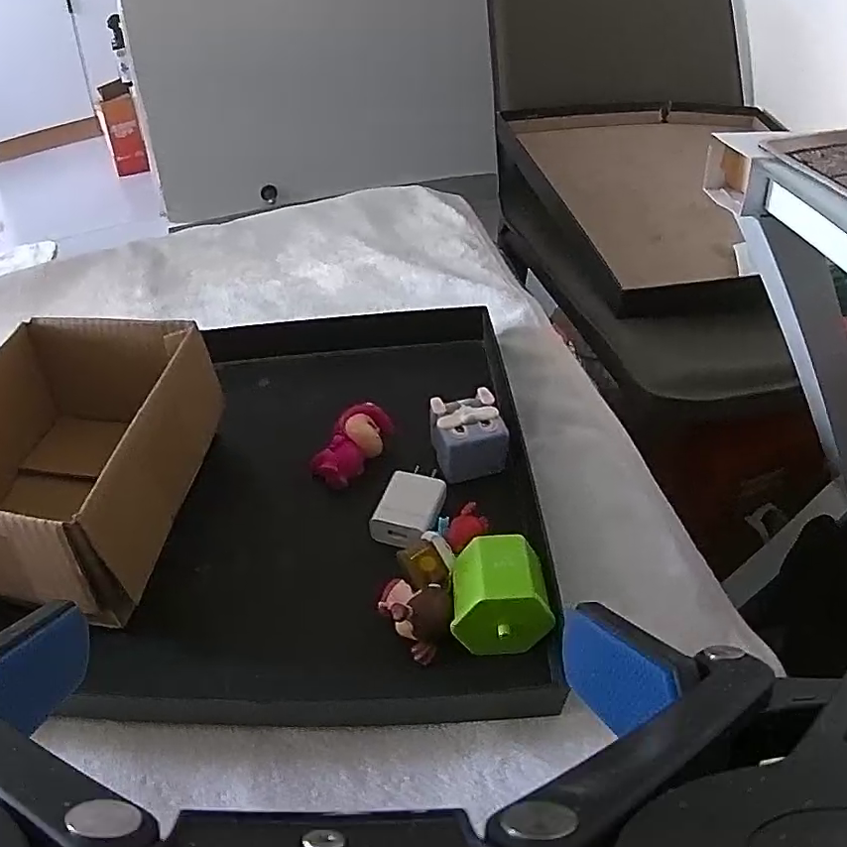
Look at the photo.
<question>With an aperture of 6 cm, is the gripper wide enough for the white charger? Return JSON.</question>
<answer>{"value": true}</answer>
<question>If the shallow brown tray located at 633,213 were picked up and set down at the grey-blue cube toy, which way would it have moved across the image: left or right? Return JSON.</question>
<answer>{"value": "left"}</answer>
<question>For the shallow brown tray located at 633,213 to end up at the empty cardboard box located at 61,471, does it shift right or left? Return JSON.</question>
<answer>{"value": "left"}</answer>
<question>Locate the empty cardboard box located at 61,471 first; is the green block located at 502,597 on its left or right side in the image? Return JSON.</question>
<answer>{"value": "right"}</answer>
